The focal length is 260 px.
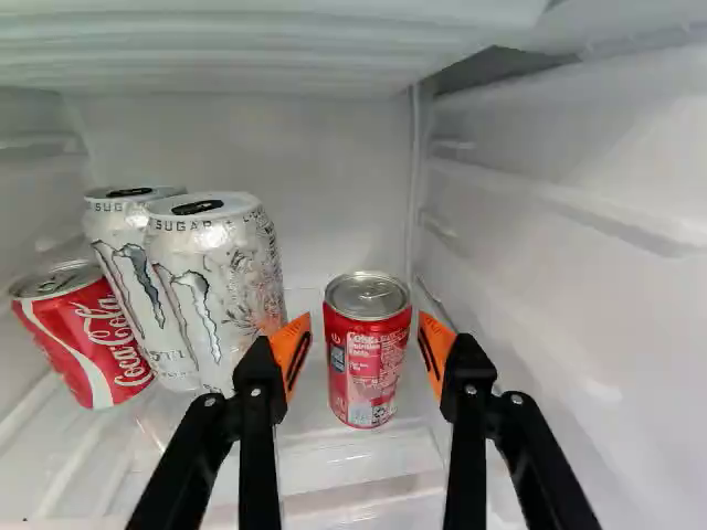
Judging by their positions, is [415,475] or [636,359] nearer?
[636,359]

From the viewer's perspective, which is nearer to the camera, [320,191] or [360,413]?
[360,413]

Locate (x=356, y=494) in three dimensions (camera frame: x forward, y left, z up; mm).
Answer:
(160, 5, -133)

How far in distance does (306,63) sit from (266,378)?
170 mm

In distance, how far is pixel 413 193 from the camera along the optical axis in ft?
1.152

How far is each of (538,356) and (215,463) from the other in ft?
0.649

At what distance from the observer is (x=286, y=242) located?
35.2 cm

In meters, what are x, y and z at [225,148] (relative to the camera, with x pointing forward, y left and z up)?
(0.291, 0.154, 0.143)

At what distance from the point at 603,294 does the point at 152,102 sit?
1.336ft

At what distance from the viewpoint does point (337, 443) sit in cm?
19.2

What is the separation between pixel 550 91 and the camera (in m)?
0.153

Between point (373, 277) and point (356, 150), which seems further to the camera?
point (356, 150)

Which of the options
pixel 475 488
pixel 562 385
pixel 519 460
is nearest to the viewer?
pixel 475 488

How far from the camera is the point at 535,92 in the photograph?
0.164m

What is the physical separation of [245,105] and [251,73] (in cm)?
12.6

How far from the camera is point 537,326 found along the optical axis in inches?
7.07

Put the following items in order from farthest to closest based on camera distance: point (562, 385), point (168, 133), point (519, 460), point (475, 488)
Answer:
point (168, 133)
point (562, 385)
point (519, 460)
point (475, 488)

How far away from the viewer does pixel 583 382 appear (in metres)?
0.149

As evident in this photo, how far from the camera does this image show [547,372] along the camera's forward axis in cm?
17.3

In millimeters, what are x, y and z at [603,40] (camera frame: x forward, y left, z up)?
(112, -108, 107)

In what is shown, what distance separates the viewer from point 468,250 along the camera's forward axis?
9.97 inches

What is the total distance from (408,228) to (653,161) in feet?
0.895

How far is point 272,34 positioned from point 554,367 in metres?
0.231
